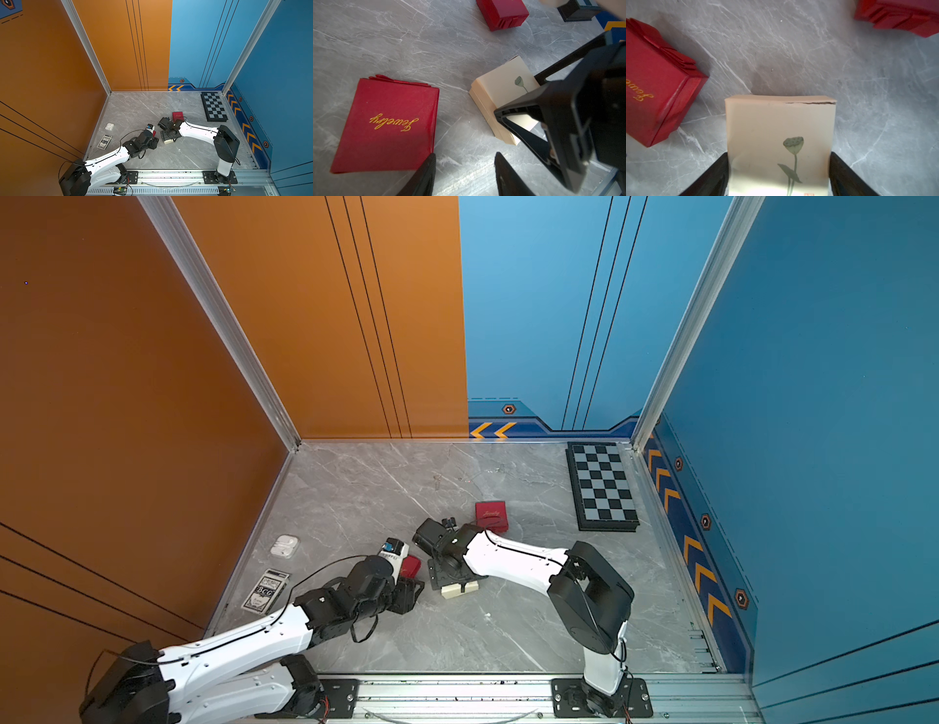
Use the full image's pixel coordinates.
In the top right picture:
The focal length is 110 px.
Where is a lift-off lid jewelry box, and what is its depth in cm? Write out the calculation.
Pixel: (778, 129)
Edge pixels: (727, 145), (831, 145)
Span in the image = 831 - 727 = 104 px
Real span ≈ 8.4 cm
Distance from the camera = focal length * real span / span in the image = 110 * 8.4 / 104 = 8.9 cm
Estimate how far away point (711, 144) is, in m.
0.149
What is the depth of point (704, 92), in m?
0.140
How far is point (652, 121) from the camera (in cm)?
10.8
